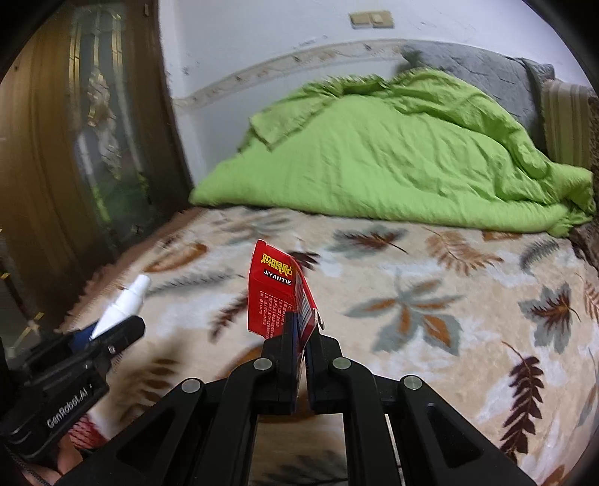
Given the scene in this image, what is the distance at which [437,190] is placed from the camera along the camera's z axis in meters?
0.45

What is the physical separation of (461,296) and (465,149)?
0.45 metres

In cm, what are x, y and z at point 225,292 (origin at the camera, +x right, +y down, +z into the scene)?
(-10.9, 5.4, 34.6)

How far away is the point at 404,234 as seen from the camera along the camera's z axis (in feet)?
1.40

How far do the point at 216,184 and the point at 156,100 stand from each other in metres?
0.76

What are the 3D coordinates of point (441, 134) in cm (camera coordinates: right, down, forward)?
(40.4, -34.3, 47.0)

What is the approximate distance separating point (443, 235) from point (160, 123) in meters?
1.28

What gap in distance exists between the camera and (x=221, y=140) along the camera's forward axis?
103.1 centimetres

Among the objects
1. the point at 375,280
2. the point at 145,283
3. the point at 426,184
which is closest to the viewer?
the point at 145,283

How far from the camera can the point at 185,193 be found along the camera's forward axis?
1127 millimetres

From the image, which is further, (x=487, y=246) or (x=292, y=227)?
(x=292, y=227)

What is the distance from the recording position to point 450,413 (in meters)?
0.05

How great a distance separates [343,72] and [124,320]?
1003mm

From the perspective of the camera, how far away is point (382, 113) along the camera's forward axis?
1.853ft

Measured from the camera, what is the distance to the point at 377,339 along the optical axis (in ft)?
0.79

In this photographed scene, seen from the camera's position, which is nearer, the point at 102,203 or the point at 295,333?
the point at 295,333

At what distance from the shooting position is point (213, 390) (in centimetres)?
6.7

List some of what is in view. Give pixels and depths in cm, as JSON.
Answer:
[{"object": "flattened red carton", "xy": [279, 295], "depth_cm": 13.7}, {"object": "bottle", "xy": [122, 305], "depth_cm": 13.6}]
